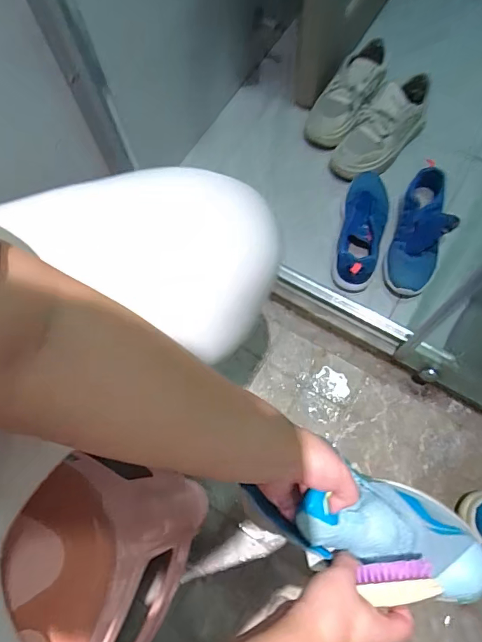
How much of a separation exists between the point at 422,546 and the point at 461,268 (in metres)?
0.62

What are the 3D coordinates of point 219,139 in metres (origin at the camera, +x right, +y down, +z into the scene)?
(-0.050, -0.415, 1.005)

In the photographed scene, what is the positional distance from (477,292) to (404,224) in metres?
0.20

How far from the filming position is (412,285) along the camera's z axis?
90.7 centimetres

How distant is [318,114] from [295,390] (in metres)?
0.64

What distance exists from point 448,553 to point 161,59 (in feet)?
3.12

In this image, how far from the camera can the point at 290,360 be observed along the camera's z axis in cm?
86.7

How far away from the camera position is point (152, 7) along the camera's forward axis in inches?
29.71

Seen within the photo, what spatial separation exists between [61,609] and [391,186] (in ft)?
3.37

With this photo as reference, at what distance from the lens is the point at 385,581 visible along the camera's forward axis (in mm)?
411

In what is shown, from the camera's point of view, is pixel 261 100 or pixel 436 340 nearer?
pixel 436 340

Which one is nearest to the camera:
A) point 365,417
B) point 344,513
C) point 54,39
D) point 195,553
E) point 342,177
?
point 344,513

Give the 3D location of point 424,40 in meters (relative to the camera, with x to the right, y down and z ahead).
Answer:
(0.473, -0.722, 1.133)

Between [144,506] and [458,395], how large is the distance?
62.3 cm

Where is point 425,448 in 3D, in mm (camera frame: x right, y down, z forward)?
(338, 233, 804)

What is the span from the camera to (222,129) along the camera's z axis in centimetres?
100.2

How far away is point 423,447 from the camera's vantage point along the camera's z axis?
80.5 cm

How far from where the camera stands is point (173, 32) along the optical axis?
82.6 centimetres

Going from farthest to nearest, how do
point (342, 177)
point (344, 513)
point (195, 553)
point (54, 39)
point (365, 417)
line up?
point (342, 177)
point (365, 417)
point (195, 553)
point (54, 39)
point (344, 513)

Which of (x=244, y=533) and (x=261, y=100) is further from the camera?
(x=261, y=100)

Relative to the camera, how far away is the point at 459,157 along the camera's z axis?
102.5cm

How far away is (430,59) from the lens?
43.49 inches

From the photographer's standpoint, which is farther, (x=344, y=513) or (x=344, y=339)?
(x=344, y=339)
